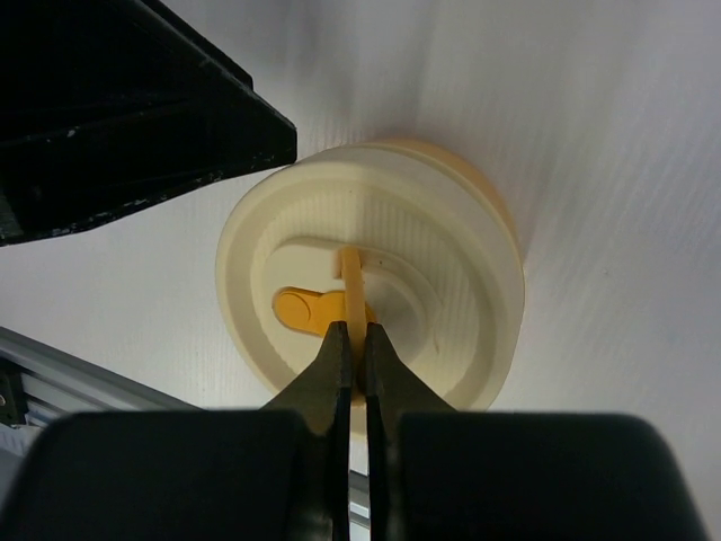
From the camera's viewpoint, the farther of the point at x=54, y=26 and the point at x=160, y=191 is the point at x=160, y=191.
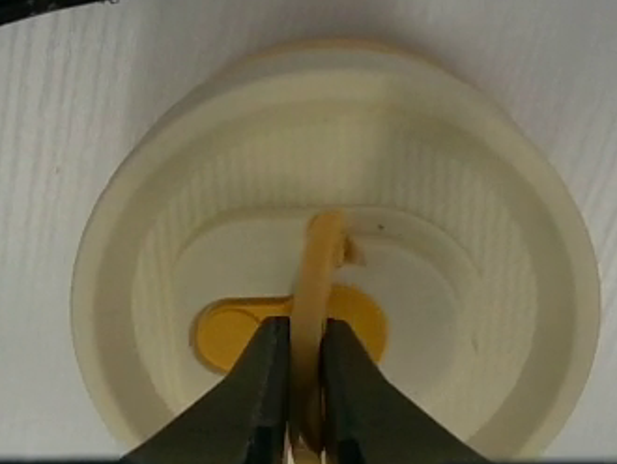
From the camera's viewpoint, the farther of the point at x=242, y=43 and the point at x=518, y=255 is the point at x=242, y=43.
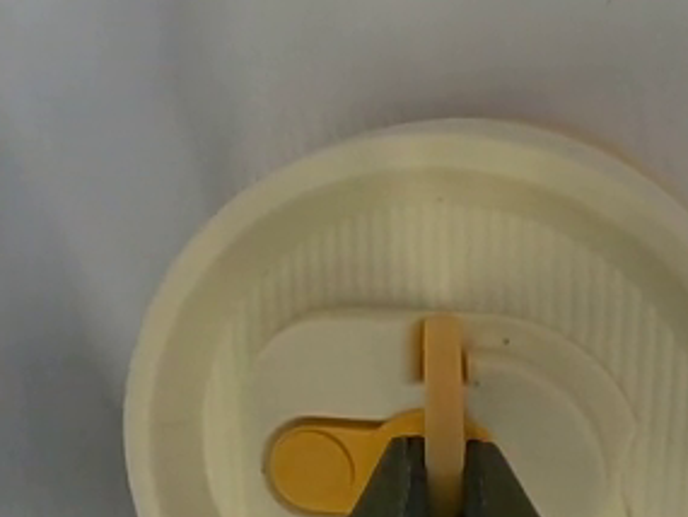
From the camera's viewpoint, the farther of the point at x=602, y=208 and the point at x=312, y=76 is the point at x=312, y=76.
